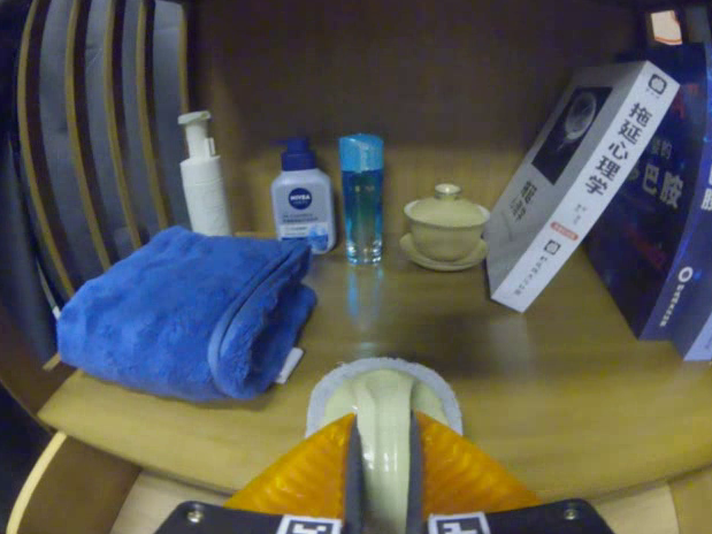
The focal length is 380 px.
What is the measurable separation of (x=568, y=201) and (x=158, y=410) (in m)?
0.323

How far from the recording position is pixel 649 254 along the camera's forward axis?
22.9 cm

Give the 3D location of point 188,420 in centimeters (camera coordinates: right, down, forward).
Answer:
(-10.7, 10.8, 20.1)

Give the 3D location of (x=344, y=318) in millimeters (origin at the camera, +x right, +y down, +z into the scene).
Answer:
(-9, 46, 296)

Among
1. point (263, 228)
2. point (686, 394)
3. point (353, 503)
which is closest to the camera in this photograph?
point (353, 503)

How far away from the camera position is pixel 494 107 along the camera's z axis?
355 mm

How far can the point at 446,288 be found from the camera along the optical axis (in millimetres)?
324

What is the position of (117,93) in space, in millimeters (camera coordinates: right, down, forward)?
(-217, -177, 252)

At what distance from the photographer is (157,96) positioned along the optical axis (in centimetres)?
31.4

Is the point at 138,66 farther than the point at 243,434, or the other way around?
the point at 138,66

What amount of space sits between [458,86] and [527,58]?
0.090 meters

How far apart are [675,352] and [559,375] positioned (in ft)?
0.375

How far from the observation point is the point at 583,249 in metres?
0.373

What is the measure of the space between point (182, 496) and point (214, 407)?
0.071 meters

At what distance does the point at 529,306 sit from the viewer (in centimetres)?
28.8

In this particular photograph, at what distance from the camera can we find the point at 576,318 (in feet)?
0.878

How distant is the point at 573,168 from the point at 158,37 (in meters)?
0.427

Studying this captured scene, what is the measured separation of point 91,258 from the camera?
26.1cm

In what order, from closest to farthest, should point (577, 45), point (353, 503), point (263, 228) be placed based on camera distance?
point (353, 503)
point (577, 45)
point (263, 228)

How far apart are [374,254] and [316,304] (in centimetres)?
9.3

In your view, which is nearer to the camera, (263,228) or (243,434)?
(243,434)

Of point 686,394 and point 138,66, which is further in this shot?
point 138,66

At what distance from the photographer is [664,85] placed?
16.3 centimetres
